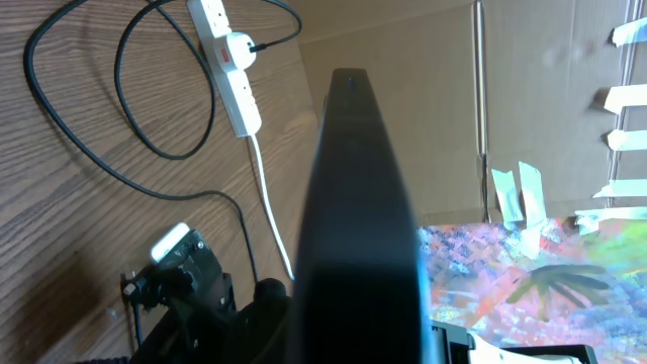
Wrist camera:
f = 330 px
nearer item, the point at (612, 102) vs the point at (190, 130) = point at (190, 130)
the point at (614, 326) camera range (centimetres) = 106
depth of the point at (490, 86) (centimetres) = 82
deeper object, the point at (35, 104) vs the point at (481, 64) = point at (481, 64)
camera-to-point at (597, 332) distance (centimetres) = 108
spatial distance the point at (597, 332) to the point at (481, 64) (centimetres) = 98
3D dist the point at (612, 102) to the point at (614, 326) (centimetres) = 76
